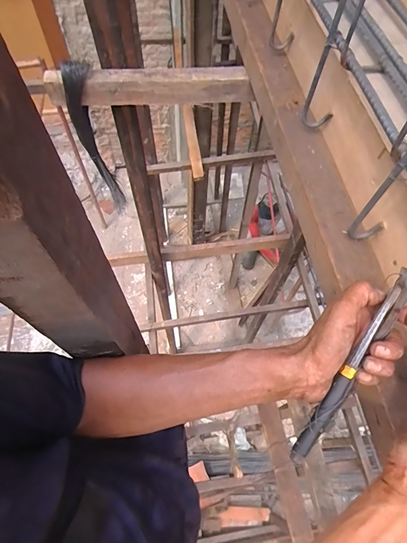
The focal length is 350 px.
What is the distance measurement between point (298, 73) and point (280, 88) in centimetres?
5.4

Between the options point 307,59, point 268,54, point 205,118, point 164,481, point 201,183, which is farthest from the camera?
point 201,183

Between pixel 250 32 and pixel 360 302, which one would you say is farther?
pixel 250 32

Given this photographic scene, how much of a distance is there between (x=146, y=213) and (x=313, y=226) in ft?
2.56

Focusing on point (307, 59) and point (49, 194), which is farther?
point (307, 59)

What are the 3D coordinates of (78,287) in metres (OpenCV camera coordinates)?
(-0.081, 0.010, 0.225)

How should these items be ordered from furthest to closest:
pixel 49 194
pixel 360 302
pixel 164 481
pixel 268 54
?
1. pixel 268 54
2. pixel 164 481
3. pixel 360 302
4. pixel 49 194

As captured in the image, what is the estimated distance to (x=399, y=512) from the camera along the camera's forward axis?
0.844 feet

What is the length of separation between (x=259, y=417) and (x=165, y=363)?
1.08 m

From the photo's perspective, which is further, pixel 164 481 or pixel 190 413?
pixel 164 481

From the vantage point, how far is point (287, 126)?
0.60 m

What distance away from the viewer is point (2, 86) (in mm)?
150

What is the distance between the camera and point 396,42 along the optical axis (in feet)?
1.69

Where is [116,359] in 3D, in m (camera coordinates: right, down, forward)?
(-0.089, 0.089, 0.353)

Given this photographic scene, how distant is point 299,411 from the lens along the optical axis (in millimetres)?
1242

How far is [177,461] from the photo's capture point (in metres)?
0.51

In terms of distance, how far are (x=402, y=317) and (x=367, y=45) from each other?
40.3 cm

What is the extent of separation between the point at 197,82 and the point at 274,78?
175 millimetres

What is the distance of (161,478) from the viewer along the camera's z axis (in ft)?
1.35

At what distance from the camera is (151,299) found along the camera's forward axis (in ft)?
5.28

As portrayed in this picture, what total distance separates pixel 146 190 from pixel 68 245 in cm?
92.8

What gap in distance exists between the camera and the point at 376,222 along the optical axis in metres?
0.47

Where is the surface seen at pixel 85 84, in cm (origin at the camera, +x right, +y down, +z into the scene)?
(-24.6, -38.8, 71.7)
